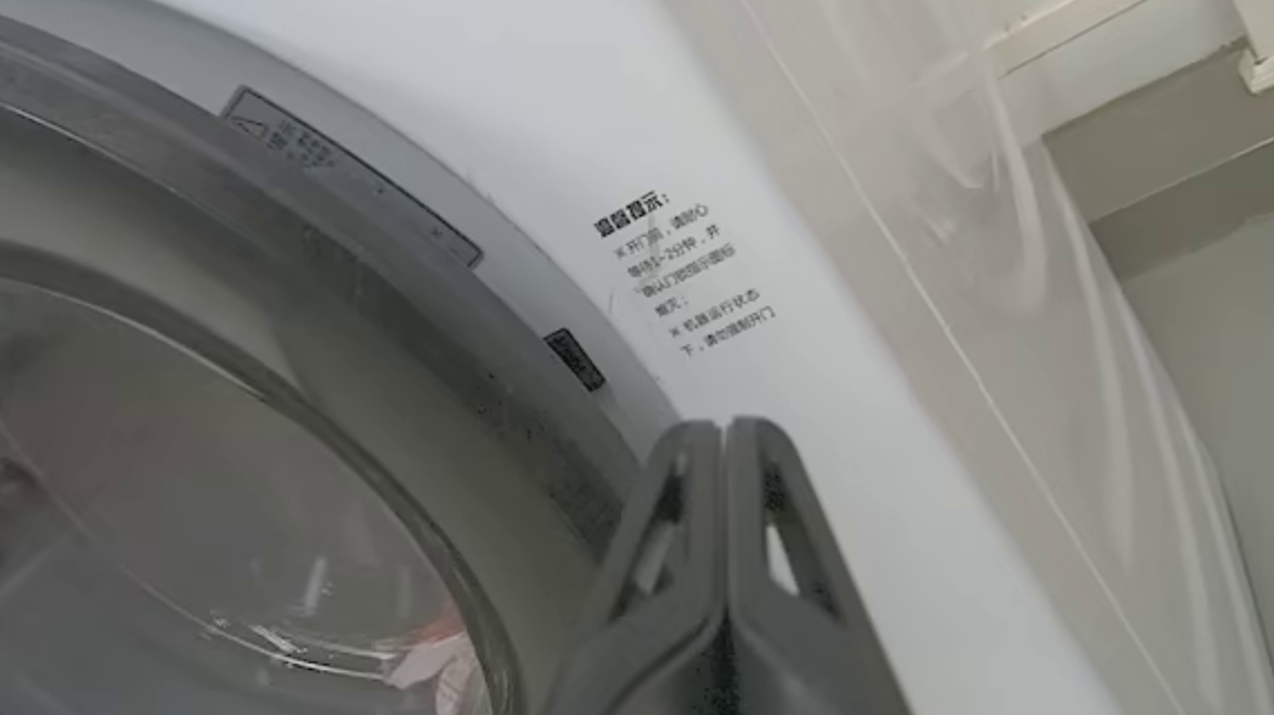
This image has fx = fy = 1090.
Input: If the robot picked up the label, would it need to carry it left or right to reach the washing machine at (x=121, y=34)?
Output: Left
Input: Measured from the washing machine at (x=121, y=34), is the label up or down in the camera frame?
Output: Down
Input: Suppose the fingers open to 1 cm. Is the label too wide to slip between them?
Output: Yes
